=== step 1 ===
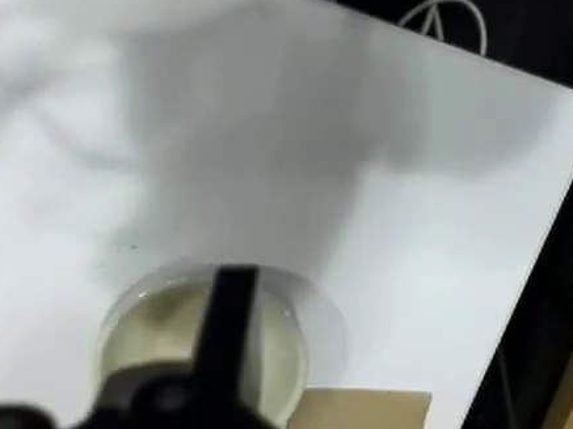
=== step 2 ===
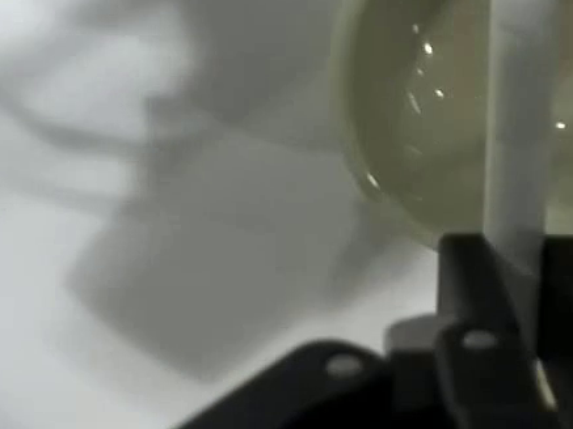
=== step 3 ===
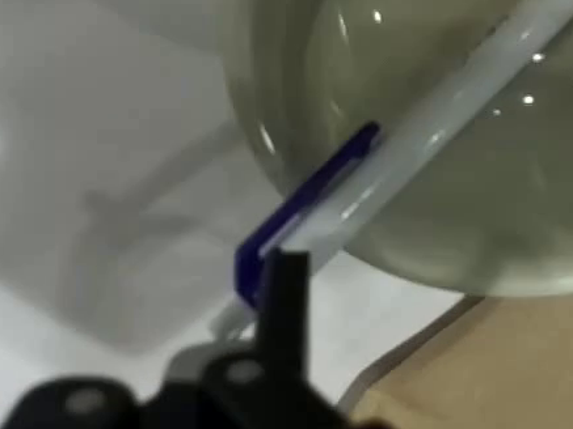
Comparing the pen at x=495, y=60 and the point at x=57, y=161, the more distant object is the point at x=57, y=161.
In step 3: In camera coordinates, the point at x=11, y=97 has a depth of 24.9 cm.
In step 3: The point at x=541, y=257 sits 21.6 cm from the camera.
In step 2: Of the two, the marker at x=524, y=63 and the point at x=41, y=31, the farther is the point at x=41, y=31.
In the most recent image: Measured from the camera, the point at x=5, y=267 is 28.4 cm away.
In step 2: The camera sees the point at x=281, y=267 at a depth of 36.1 cm.
